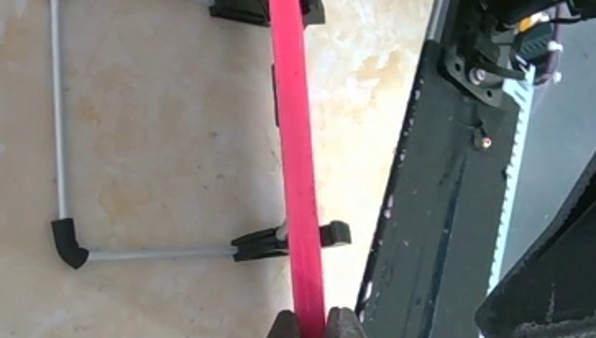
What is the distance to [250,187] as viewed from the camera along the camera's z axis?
429 mm

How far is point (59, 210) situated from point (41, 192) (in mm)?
12

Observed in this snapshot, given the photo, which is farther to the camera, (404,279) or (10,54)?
(404,279)

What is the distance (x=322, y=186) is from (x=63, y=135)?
17.2cm

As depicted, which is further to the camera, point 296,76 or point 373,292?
point 373,292

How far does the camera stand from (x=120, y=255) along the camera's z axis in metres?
0.367

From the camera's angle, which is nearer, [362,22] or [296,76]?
[296,76]

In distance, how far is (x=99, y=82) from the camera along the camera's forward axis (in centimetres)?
38.1

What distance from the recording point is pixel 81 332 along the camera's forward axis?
13.77 inches

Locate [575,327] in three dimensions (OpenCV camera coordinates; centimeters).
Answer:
(5.5, 3.1, 13.6)

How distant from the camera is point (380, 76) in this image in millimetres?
518

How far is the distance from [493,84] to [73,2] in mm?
345

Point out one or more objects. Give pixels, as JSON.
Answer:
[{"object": "wire stand", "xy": [61, 122]}]

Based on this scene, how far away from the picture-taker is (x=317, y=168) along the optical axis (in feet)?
1.534

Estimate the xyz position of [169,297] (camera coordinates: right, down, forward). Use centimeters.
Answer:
(-6.9, 7.0, 38.3)

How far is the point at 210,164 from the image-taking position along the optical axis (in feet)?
1.362

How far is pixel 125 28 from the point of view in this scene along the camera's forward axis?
397 millimetres

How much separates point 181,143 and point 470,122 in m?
0.261
